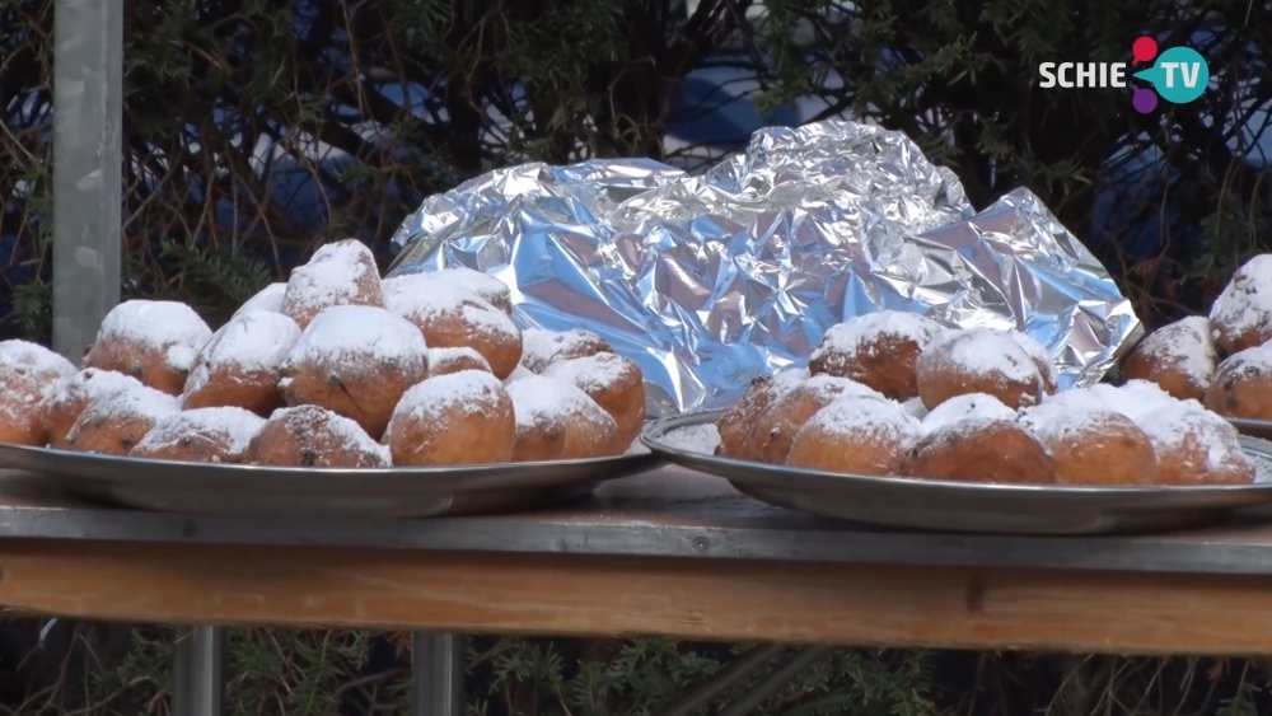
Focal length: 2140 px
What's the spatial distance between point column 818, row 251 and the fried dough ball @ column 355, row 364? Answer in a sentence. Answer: The direct distance between point column 818, row 251 and the fried dough ball @ column 355, row 364 works out to 54.6cm.
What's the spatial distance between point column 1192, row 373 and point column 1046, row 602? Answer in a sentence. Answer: The direct distance between point column 1192, row 373 and point column 1046, row 602 works out to 30.2cm.
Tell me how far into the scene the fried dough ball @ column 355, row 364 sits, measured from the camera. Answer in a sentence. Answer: From the viewpoint of this photo, the fried dough ball @ column 355, row 364 is 96.4cm away.
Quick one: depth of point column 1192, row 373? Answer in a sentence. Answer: From the lens, point column 1192, row 373 is about 119.1cm away.
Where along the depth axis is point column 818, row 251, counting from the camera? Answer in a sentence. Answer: The depth at point column 818, row 251 is 144.4cm.
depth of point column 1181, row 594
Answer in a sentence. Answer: In camera coordinates, point column 1181, row 594 has a depth of 93.1cm.
